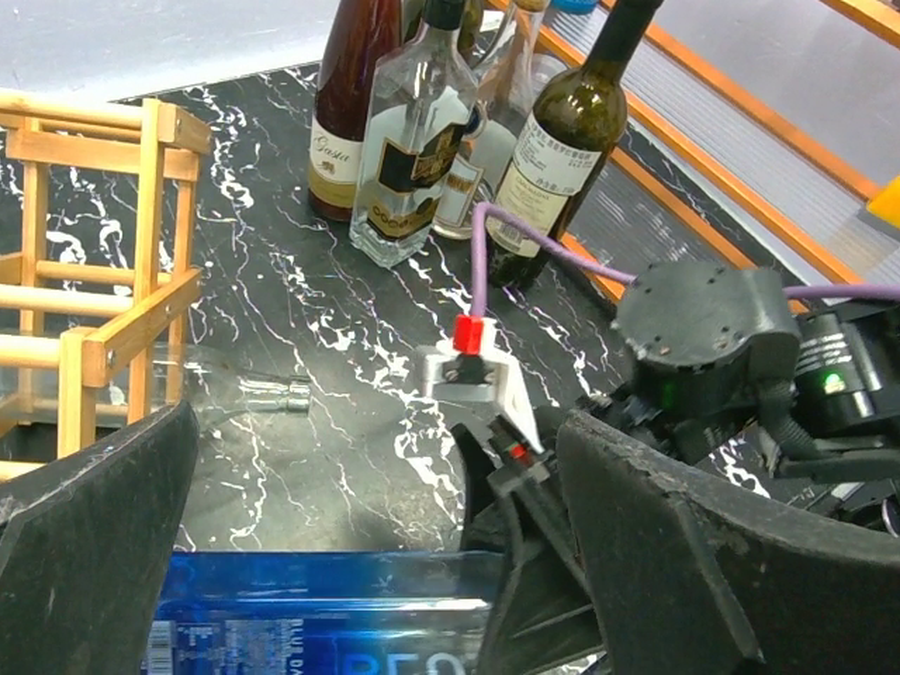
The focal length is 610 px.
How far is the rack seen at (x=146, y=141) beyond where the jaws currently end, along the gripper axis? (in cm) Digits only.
20.8

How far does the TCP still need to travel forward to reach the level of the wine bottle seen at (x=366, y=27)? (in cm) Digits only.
40.0

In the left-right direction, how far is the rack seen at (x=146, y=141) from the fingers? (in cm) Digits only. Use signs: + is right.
-12.4

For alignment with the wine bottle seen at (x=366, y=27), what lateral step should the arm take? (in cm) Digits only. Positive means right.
-1.0

